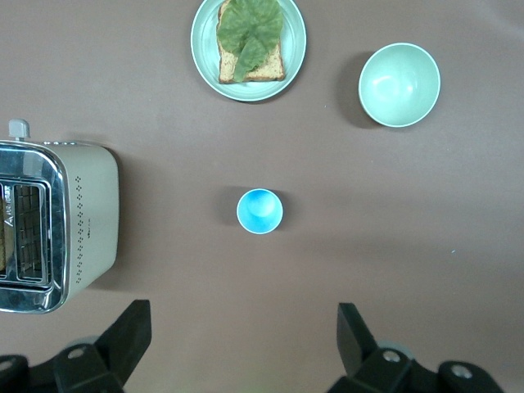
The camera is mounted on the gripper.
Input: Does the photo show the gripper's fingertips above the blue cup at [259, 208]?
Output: no
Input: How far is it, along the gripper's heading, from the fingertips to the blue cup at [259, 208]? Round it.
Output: 17 inches
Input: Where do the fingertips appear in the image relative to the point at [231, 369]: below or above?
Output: above
